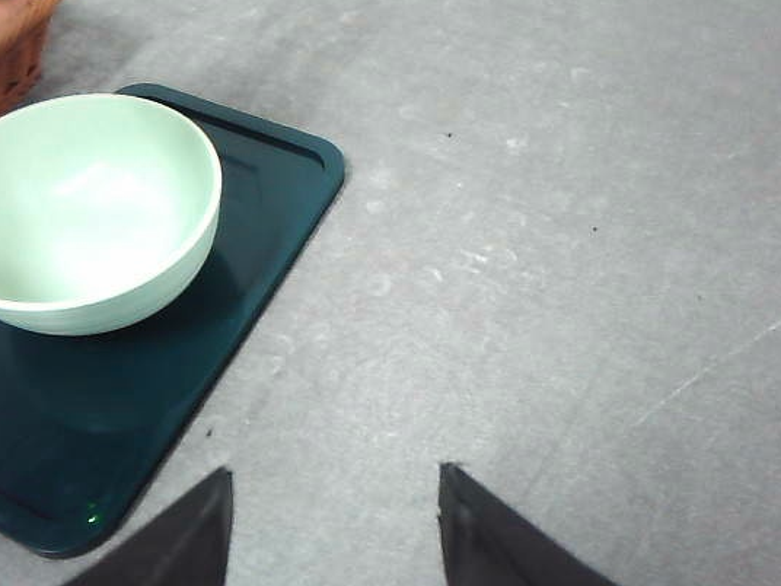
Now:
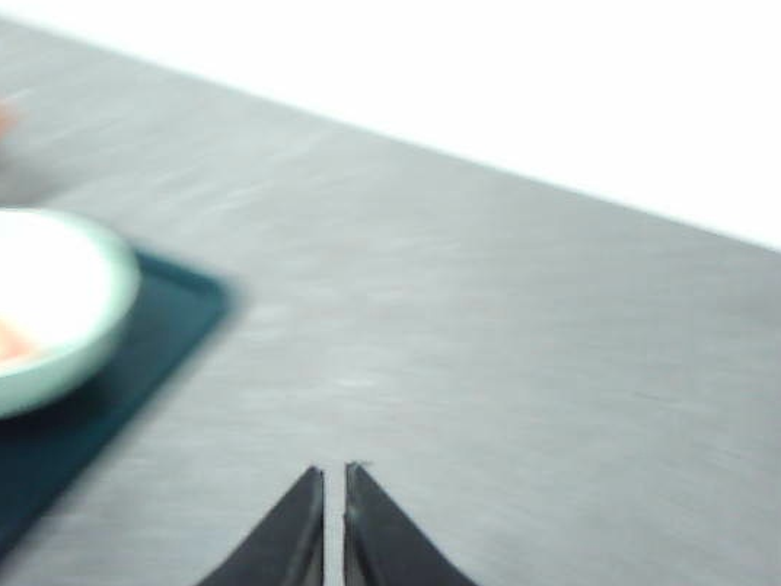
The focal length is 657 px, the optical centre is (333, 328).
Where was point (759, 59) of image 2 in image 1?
out of view
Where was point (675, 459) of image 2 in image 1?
out of view
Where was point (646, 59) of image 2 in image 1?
out of view
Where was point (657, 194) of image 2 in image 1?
out of view
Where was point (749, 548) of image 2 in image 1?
out of view
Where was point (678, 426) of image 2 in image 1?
out of view
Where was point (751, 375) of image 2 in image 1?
out of view
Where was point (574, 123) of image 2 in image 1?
out of view
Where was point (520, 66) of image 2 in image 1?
out of view
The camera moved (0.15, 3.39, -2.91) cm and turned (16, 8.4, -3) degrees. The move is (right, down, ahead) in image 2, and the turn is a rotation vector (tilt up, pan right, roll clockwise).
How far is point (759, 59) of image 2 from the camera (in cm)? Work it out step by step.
Match in image 1: out of view, so can't triangulate
Depth by eye ≈ 54.5 cm
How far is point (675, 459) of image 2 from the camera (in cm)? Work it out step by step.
Match in image 1: out of view, so can't triangulate
Depth by eye ≈ 38.1 cm
